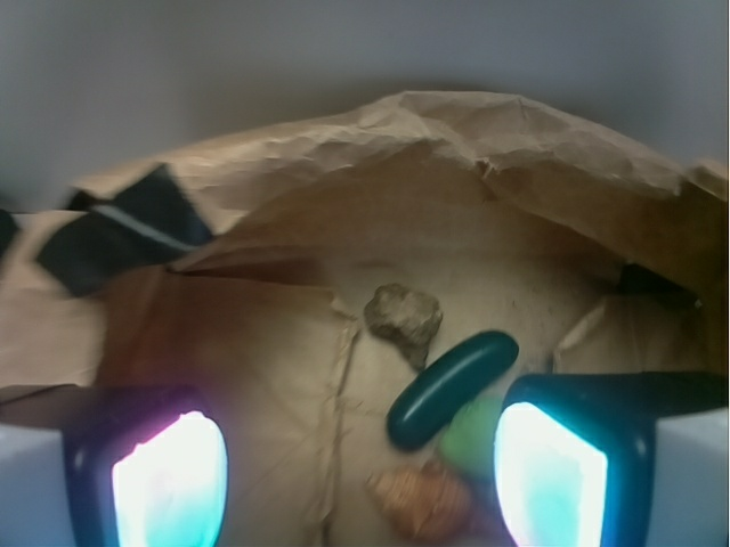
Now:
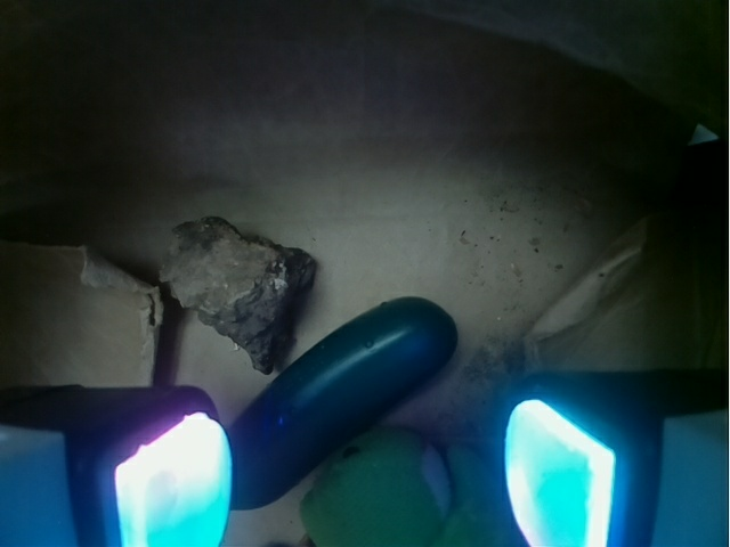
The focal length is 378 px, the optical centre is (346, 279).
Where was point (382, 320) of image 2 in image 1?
[484, 340]
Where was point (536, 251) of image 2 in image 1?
[550, 314]
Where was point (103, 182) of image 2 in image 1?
[316, 256]
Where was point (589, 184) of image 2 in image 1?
[575, 281]
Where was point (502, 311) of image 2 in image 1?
[535, 344]
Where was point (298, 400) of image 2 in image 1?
[444, 378]
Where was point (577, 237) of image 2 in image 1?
[571, 308]
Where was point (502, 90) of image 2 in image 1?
[537, 234]
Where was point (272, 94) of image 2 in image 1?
[430, 224]
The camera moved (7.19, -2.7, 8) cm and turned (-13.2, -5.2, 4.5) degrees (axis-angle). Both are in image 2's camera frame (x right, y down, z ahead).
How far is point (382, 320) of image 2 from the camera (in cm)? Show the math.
Same point in image 1: (484, 340)
Lens distortion: small
Corrected for the turn = (484, 340) rotated by (13.2, 5.2, -4.5) degrees = (524, 240)
Disparity in x = 524 - 382 = 142 px
Pixels from centre = 524 - 346 = 178 px
Depth = (focal length * move right - pixels from centre * move ahead) / disparity = (378 * 7.19 - 178 * 8) / 142 = (2717.82 - 1424) / 142 = 1293.82 / 142 = 9.1 cm
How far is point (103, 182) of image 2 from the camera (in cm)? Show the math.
Same point in image 1: (316, 256)
Lens distortion: too large to triangulate
Depth by eye: about 10.8 cm
